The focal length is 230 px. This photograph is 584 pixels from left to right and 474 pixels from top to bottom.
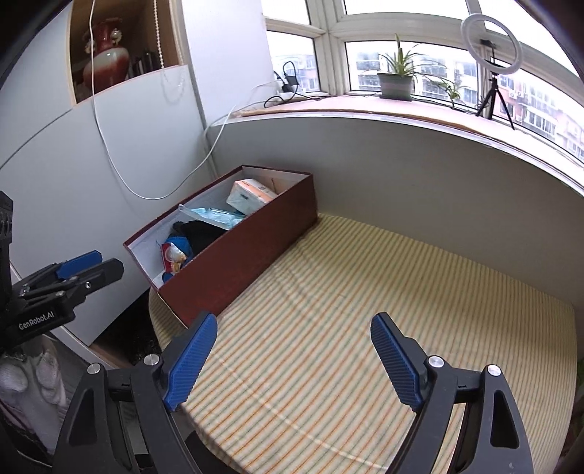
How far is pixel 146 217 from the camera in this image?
1.525 feet

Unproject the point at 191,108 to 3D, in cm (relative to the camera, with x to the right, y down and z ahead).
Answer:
(-25.9, -36.8, 44.6)

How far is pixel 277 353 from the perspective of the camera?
240 mm

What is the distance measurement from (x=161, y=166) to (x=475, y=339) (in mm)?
680

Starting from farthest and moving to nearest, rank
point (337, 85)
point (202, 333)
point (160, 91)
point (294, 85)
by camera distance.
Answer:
point (337, 85) → point (294, 85) → point (160, 91) → point (202, 333)

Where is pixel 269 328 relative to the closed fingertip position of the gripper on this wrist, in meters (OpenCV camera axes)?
(-0.030, 0.057, 0.138)

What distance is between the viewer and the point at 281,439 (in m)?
0.164

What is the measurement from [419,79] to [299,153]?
0.742 m

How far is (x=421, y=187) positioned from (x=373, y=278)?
0.155 metres

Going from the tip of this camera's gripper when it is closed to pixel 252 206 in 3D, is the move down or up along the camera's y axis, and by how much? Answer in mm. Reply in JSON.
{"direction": "up", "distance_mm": 111}

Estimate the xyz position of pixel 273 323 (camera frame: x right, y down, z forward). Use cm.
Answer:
(-2.5, 8.8, 27.2)

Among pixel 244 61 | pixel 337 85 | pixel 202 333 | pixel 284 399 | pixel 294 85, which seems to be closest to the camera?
pixel 202 333

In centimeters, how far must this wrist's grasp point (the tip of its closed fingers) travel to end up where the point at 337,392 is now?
13.2

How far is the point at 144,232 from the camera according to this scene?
334 millimetres

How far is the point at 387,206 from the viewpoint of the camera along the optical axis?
0.346m

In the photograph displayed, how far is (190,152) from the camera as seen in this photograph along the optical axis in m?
0.500

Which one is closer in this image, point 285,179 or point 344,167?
point 344,167

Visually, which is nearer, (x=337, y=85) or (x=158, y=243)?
(x=158, y=243)

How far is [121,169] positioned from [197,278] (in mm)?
367

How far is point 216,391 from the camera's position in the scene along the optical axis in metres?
0.209

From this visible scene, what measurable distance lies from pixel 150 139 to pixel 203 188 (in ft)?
0.689

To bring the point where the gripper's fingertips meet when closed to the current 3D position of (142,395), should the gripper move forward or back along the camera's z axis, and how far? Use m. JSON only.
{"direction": "back", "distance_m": 0.080}

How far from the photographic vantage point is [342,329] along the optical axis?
251 mm

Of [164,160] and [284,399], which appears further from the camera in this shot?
[164,160]

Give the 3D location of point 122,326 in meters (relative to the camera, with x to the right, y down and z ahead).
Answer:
(-0.575, 0.248, 0.572)

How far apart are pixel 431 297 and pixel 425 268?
5.5cm

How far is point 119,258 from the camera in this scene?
0.433m
